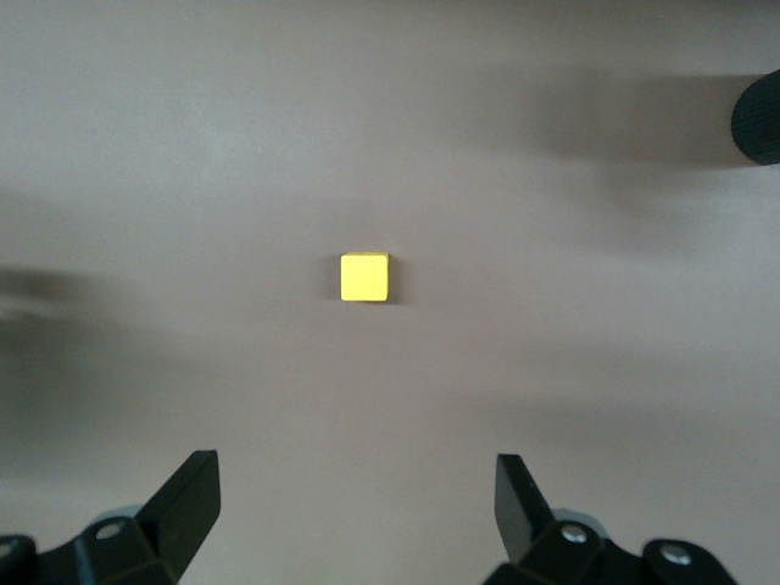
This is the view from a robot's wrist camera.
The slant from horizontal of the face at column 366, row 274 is 2 deg.
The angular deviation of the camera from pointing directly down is 9 deg.
